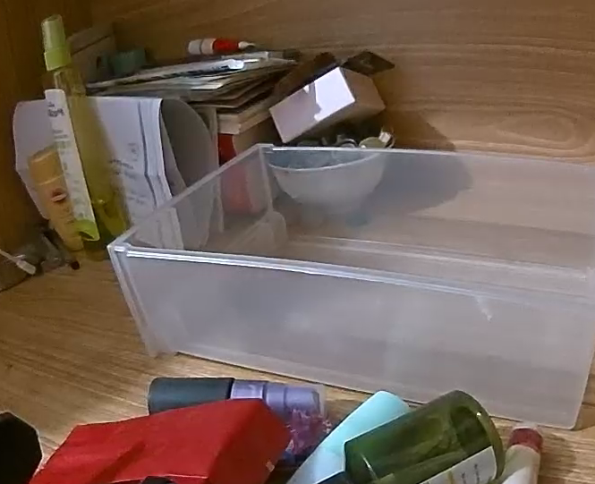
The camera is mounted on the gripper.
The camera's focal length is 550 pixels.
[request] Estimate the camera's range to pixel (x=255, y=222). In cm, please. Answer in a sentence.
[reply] The depth at pixel (x=255, y=222) is 41.3 centimetres.
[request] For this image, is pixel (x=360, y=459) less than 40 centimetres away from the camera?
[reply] Yes
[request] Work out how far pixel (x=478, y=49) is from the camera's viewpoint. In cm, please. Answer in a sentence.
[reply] The distance between the lens and pixel (x=478, y=49) is 42.1 centimetres.
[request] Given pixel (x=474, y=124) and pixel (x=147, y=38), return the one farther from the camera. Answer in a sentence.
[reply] In this photo, of pixel (x=474, y=124) and pixel (x=147, y=38), the more distant one is pixel (x=147, y=38).
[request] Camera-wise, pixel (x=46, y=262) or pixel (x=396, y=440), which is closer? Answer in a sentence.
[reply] Of pixel (x=46, y=262) and pixel (x=396, y=440), nearest the camera position is pixel (x=396, y=440).
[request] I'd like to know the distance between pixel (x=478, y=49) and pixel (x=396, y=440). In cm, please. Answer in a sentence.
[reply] The real-world distance between pixel (x=478, y=49) and pixel (x=396, y=440) is approximately 34.7 centimetres.
